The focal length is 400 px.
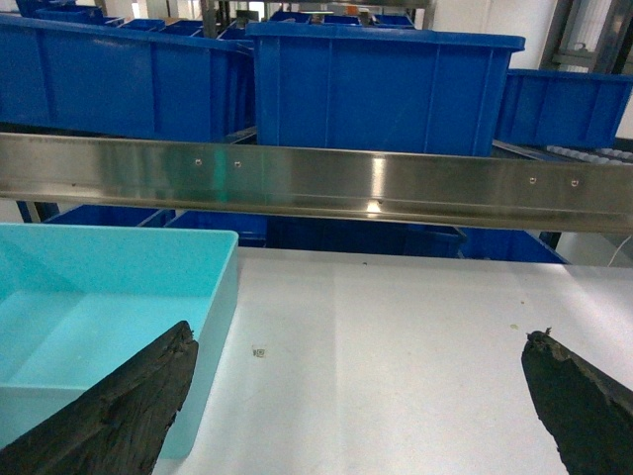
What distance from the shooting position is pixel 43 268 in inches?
19.85

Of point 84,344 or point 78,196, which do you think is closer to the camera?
point 84,344

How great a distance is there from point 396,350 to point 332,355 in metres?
0.076

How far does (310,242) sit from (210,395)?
1.865 feet

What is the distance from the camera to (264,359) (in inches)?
17.45

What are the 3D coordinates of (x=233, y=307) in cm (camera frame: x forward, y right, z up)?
(49.9, -11.3, -7.7)

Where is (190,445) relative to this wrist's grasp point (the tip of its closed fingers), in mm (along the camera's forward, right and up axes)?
(242, -125, -152)

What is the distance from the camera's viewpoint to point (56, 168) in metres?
0.569

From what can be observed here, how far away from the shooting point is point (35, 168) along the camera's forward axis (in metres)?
0.570

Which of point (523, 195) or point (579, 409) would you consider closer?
point (579, 409)

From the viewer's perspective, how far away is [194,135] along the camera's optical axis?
69.3cm

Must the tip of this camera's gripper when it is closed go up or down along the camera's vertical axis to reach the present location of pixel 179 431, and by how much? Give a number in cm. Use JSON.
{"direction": "down", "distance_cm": 13.2}

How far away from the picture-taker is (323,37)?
1.621 feet

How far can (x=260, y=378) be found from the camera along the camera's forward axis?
1.379ft

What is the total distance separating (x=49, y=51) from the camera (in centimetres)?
64.2

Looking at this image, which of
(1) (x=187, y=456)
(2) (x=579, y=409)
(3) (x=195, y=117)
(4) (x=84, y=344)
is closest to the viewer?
(2) (x=579, y=409)

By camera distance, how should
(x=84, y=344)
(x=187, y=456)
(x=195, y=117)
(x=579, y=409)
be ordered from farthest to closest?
(x=195, y=117) > (x=84, y=344) > (x=187, y=456) > (x=579, y=409)

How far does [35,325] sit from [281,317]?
29.3cm

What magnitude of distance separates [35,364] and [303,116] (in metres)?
0.432

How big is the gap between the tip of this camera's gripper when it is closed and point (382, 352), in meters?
0.382

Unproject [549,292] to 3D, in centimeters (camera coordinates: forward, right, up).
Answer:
(59.7, 34.1, -7.0)

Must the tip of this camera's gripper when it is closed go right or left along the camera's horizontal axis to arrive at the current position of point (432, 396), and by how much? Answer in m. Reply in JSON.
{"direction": "right", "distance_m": 0.105}

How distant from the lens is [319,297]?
1.800ft

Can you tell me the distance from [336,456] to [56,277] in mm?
419

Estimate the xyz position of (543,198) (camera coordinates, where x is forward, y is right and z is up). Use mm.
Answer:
(587, 327, 71)

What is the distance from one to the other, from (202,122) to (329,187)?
0.276m
